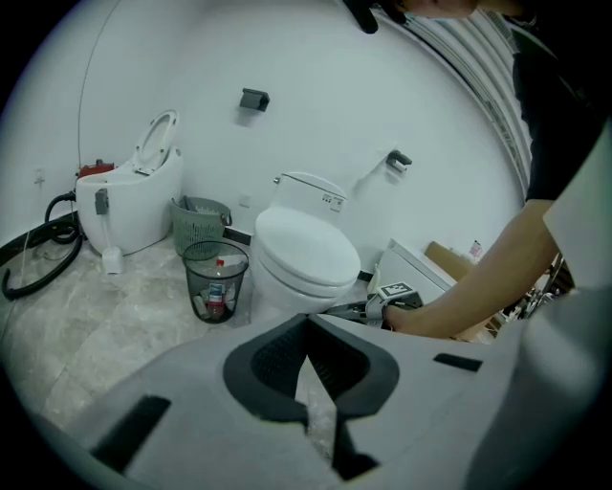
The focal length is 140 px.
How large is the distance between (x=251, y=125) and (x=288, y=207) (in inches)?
28.51

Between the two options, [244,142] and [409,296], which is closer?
[409,296]

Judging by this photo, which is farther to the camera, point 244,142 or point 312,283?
point 244,142

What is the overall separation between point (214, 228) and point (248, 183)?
0.443m

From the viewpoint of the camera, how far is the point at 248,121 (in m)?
0.801

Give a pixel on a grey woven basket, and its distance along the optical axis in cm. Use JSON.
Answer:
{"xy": [199, 223], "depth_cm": 66.1}

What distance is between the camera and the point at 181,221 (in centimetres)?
62.6

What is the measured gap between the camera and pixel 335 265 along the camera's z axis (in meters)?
0.336

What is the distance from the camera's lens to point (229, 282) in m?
0.495

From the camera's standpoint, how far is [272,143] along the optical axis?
0.881 metres

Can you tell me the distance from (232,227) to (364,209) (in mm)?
1077

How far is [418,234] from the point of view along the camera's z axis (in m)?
1.212

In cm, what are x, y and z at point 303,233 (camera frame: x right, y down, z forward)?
(-0.7, -3.7, 44.1)

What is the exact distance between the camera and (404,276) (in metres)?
0.846

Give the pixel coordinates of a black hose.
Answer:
[49, 278]

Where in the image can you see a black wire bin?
[215, 280]

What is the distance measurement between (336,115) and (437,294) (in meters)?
1.308

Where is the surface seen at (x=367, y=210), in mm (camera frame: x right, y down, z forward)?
(503, -286, 1105)

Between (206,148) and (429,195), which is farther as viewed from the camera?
(429,195)

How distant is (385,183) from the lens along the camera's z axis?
1023 millimetres
